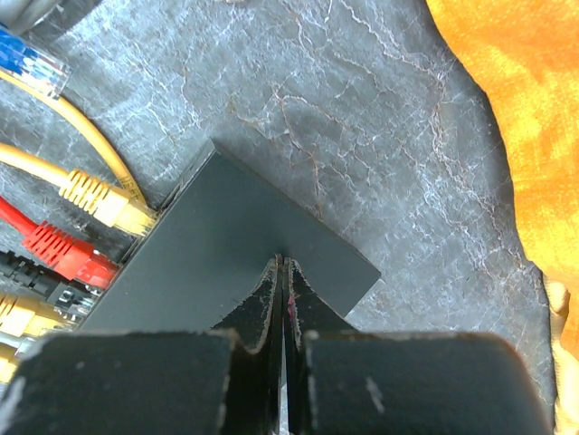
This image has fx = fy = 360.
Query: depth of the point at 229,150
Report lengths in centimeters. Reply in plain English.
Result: Seen from the camera, the point at 229,150 lies at a depth of 15.9cm.
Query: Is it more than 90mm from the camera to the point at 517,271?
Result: Yes
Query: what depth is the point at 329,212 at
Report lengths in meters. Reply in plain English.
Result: The point at 329,212 lies at roughly 0.181m from the camera.
